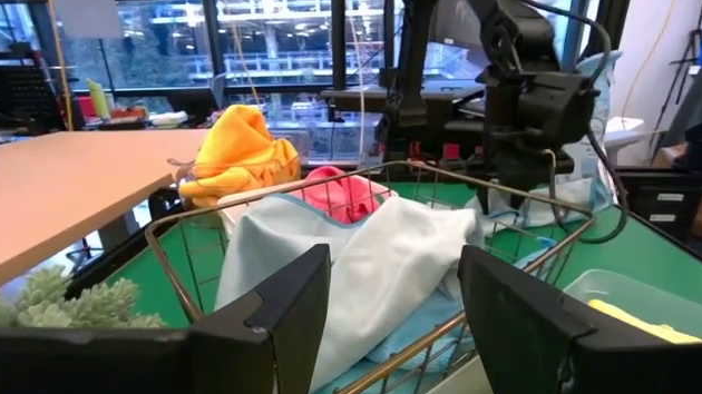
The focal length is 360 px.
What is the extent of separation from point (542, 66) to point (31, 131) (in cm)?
245.0

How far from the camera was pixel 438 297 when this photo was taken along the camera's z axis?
0.236m

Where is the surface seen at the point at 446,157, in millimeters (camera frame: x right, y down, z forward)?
(292, -121, 1105)

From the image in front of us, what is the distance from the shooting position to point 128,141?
1.174 metres

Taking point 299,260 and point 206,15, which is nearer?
point 299,260

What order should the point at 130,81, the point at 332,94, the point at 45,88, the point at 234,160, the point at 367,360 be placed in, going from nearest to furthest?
1. the point at 367,360
2. the point at 234,160
3. the point at 332,94
4. the point at 45,88
5. the point at 130,81

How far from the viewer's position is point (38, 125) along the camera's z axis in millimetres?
1905

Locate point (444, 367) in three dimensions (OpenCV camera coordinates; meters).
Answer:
(0.056, 0.103, 0.214)

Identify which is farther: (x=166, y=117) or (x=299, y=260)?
(x=166, y=117)

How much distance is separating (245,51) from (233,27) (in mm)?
203

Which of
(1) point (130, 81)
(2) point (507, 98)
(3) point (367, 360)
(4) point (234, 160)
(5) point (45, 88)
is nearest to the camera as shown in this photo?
(3) point (367, 360)

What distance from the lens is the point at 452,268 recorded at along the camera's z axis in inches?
9.28

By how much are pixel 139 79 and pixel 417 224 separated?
3352 mm

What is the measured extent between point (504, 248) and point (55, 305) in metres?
0.467

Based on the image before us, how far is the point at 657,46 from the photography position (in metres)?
2.741

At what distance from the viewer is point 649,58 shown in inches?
109.23

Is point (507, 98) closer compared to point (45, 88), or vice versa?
point (507, 98)

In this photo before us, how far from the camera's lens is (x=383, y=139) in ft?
2.445

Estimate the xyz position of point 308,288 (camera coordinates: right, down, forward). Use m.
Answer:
(-0.009, 0.020, 0.078)

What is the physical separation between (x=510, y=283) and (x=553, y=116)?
1.328 feet

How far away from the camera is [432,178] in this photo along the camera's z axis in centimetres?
75.0

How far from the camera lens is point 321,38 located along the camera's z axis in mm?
3060

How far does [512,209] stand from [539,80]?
0.620 feet
